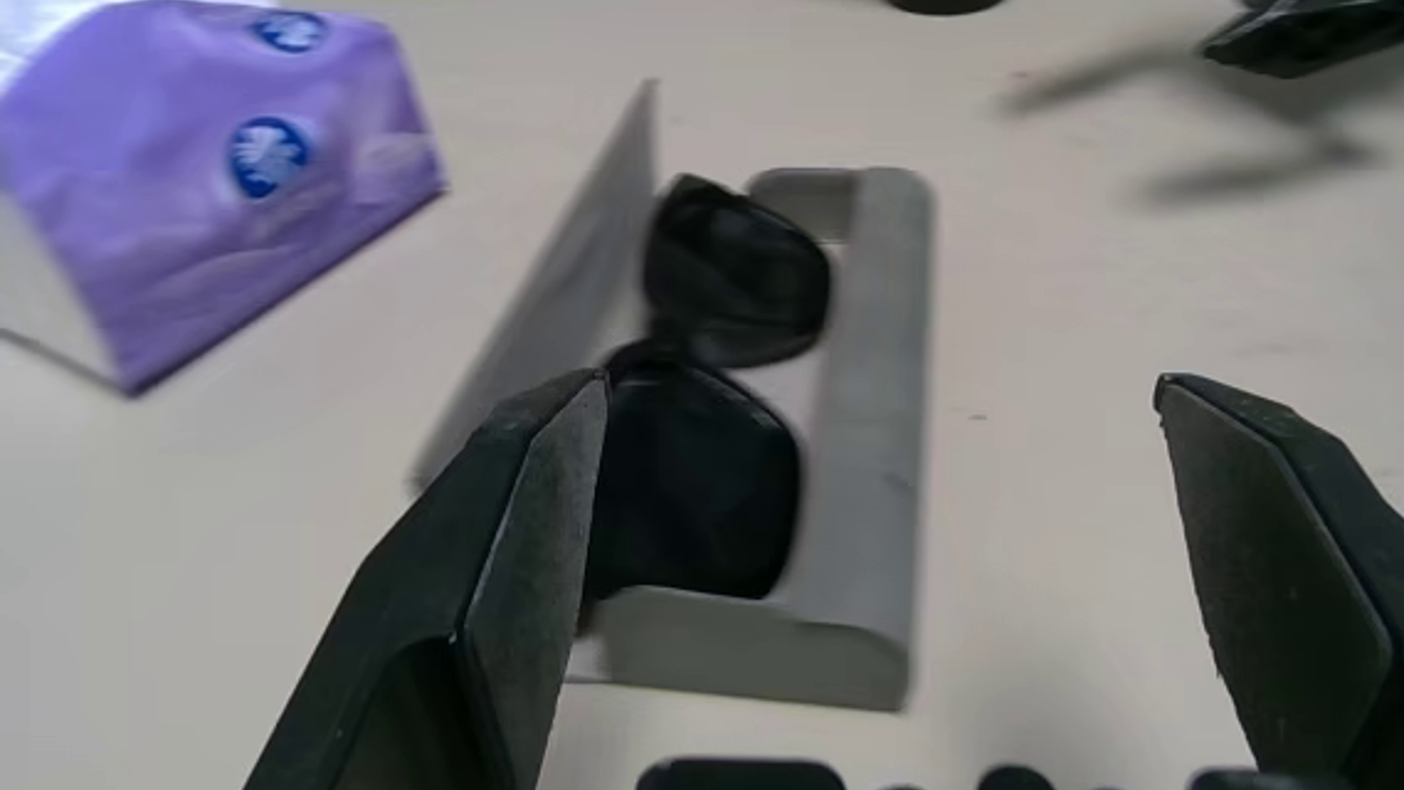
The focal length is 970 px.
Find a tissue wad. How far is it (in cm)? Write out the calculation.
Position in the image: (201, 154)
Edges: (89, 18), (276, 303)
Size in pixels = √((276 - 89)² + (303 - 18)²) = 341 px
Physical size ≈ 9.0 cm
Distance = focal length × physical size / size in pixels = 970 × 9.0 / 341 = 25.6 cm
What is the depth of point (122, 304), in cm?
24.4
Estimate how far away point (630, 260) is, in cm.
25.2
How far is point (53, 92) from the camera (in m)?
0.247
